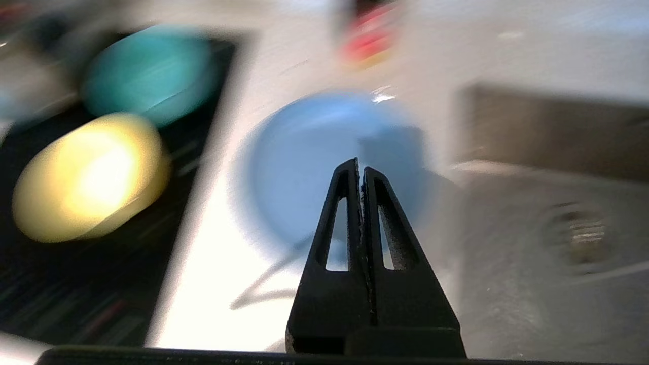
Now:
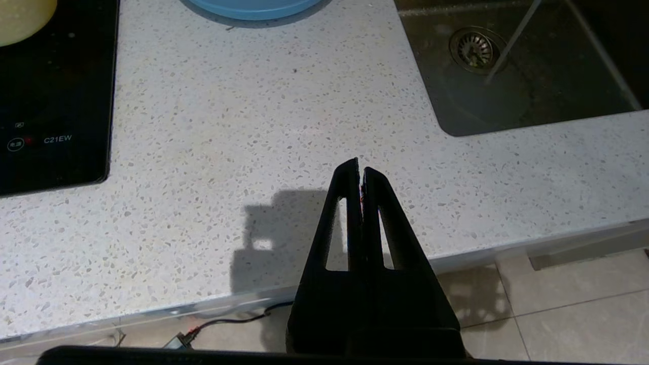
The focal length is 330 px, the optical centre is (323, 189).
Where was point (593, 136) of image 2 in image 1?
out of view
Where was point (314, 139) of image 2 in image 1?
out of view
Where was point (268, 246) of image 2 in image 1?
out of view
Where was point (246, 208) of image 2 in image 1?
out of view
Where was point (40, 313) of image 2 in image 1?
out of view
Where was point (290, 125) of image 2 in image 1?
out of view
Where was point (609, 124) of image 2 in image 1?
out of view
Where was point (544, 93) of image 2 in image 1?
out of view
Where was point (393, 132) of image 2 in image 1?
out of view
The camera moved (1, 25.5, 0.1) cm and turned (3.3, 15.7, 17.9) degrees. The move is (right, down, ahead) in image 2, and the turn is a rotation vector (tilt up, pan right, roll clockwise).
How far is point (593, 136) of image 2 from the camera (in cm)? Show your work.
Same point in image 1: out of view, so can't triangulate
Depth by eye ≈ 29.8 cm
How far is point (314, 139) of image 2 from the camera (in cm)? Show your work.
Same point in image 1: out of view, so can't triangulate
Depth by eye ≈ 27.7 cm
